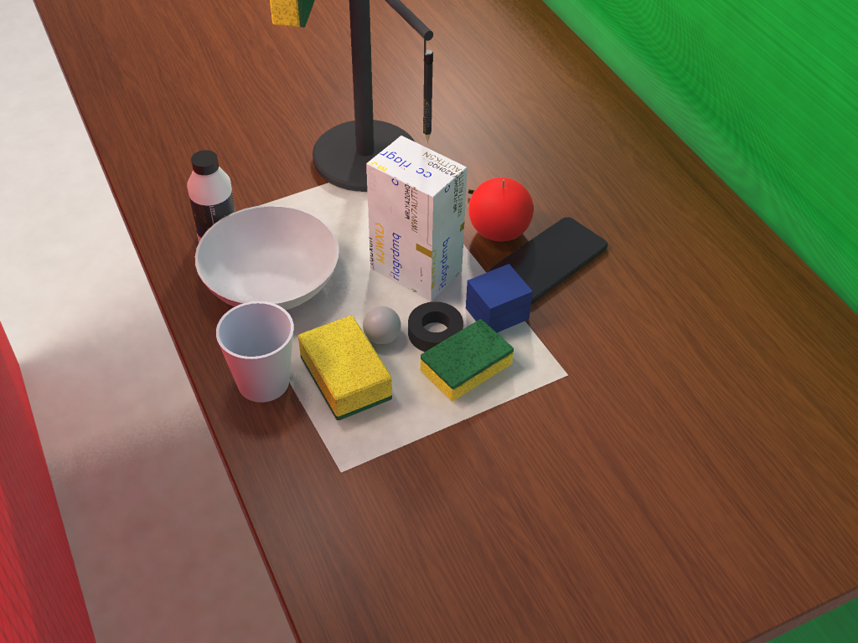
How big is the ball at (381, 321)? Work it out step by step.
Real span ≈ 4.1 cm
Edge pixels: (381, 306), (381, 343)
Span in pixels = 343 - 306 = 37 px
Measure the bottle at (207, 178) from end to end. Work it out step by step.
Real span ≈ 8.5 cm
Edge pixels: (202, 151), (216, 221)
Span in pixels = √((216 - 202)² + (221 - 151)²) = 71 px
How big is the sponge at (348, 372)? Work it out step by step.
Real span ≈ 10.7 cm
Edge pixels: (322, 326), (369, 408)
Span in pixels = √((369 - 322)² + (408 - 326)²) = 95 px
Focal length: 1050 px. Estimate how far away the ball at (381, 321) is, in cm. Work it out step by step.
Depth = focal length · real span / span in pixels = 1050 · 4.1 / 37 = 116.4 cm
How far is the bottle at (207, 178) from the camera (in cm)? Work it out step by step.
Depth = focal length · real span / span in pixels = 1050 · 8.5 / 71 = 125.7 cm
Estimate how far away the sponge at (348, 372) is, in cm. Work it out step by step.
Depth = focal length · real span / span in pixels = 1050 · 10.7 / 95 = 118.3 cm
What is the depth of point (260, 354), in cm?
115.4
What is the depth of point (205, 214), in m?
1.24
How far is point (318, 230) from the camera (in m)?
1.26
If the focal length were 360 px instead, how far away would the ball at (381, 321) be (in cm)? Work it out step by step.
Depth = focal length · real span / span in pixels = 360 · 4.1 / 37 = 39.9 cm
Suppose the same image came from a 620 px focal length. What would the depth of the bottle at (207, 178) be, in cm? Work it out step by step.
Depth = focal length · real span / span in pixels = 620 · 8.5 / 71 = 74.2 cm
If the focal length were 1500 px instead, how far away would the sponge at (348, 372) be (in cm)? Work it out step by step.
Depth = focal length · real span / span in pixels = 1500 · 10.7 / 95 = 168.9 cm
